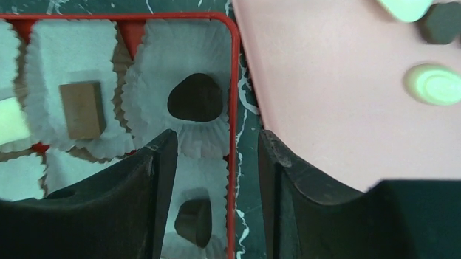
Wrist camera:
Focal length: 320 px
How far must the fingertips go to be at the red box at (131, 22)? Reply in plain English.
It's 3.8 inches.

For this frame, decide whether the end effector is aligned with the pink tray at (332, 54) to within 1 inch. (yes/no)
No.

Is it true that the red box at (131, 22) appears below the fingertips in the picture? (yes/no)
No.

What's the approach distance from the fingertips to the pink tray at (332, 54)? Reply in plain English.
3.0 inches along the approach axis.

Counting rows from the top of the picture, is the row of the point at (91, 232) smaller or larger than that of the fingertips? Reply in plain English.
The row number is larger for the point at (91, 232).

